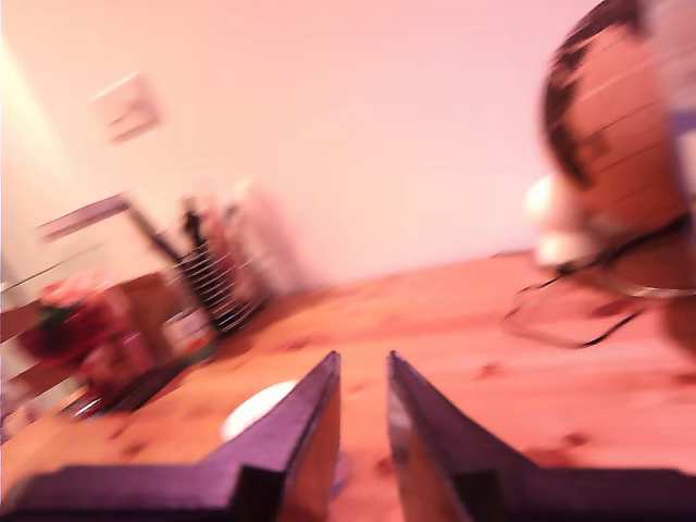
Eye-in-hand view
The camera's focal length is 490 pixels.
Please report the distance between the lens and the surface at (223,406). I need it in centimeters. Answer: The camera is 62.4 cm from the surface at (223,406).
the depth at the surface at (489,335), in centimeters? Answer: It's roughly 54.9 cm from the lens.
Say the depth of the surface at (79,176). I need it in centimeters. Answer: It's about 106.2 cm away.
What's nearer the camera in this picture, the surface at (89,88) or the surface at (431,336)? Answer: That would be the surface at (431,336).
Check: the surface at (418,190) nearer than 34 cm to camera? Answer: no
Report the depth value at the surface at (592,88). I need it in centimeters. Answer: About 44.1 cm.
Now find how far the surface at (223,406) is from the surface at (431,336). I need it in centimeters. Answer: Best guess: 27.4 cm.
